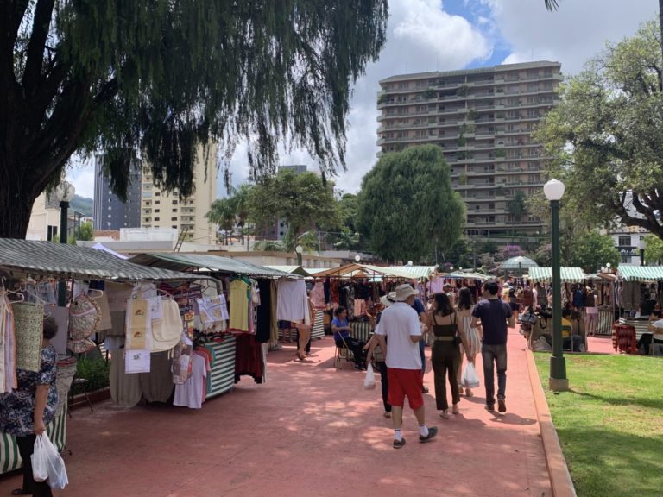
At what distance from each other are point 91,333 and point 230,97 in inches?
169

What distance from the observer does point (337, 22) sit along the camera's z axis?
920cm

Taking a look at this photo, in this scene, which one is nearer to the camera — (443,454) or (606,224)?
(443,454)

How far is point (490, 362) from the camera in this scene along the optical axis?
7488 millimetres

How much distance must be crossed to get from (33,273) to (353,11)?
6.88 metres

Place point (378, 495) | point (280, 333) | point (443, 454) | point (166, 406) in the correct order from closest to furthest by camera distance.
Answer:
1. point (378, 495)
2. point (443, 454)
3. point (166, 406)
4. point (280, 333)

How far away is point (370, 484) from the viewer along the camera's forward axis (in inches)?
191

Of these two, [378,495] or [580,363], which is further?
[580,363]

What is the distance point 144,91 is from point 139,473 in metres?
5.75

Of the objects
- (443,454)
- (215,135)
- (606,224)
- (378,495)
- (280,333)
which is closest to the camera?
(378,495)

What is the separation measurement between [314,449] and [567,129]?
66.7 ft

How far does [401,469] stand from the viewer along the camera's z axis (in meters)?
5.21

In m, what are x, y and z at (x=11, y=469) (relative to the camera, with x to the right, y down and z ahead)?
(-2.83, 1.96, 4.87)

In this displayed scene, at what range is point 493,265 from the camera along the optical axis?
71.6 m

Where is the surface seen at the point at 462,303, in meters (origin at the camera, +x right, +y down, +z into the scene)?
(1.82, 0.76, 7.63)

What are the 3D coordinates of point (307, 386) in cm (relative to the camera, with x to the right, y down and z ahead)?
(-40, 234, 929)

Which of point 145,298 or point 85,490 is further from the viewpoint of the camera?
point 145,298

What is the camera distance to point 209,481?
4.95 meters

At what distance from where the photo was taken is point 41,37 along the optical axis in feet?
28.8

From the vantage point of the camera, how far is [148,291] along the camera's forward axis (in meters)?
6.20

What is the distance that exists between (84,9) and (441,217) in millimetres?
45351

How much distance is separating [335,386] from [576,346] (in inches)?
292

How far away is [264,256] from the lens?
26.3m
